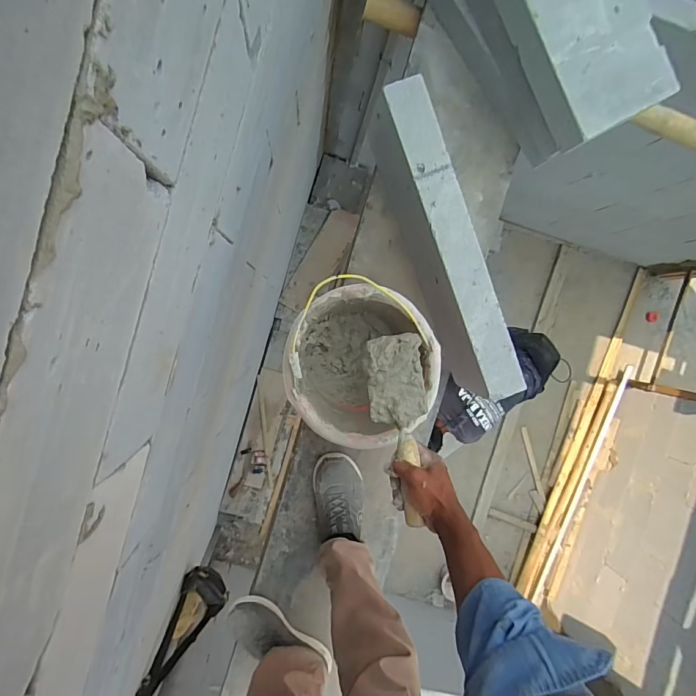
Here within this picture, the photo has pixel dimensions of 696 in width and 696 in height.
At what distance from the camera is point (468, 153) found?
0.926m

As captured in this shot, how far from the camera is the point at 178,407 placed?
784mm

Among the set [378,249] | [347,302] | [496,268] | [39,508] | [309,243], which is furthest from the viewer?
[496,268]

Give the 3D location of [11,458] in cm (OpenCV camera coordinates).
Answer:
(-24.9, 8.2, 30.8)

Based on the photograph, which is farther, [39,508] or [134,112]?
[39,508]

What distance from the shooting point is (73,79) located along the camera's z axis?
25.7 centimetres

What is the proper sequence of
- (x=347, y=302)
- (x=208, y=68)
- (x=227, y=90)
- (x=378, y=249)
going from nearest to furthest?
(x=208, y=68)
(x=227, y=90)
(x=347, y=302)
(x=378, y=249)

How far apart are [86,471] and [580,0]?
101.4cm

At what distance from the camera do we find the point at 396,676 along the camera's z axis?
58.3cm

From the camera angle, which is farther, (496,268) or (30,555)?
(496,268)

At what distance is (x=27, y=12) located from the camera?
0.695 ft

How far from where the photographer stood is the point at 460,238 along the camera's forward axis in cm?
75.1

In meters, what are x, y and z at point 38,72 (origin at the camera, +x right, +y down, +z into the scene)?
(-0.171, -0.152, 0.229)

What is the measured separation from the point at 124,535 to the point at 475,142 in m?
1.034

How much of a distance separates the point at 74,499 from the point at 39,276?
0.281 metres

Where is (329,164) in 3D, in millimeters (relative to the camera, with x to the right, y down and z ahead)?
(-112, -1106, 2504)

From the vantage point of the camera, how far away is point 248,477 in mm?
2625

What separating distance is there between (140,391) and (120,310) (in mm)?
165

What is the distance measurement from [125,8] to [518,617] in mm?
599

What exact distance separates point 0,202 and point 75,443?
0.849 feet

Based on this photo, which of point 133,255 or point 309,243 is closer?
point 133,255

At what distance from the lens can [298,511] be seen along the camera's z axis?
967 millimetres

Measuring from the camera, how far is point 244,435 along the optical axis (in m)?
2.589
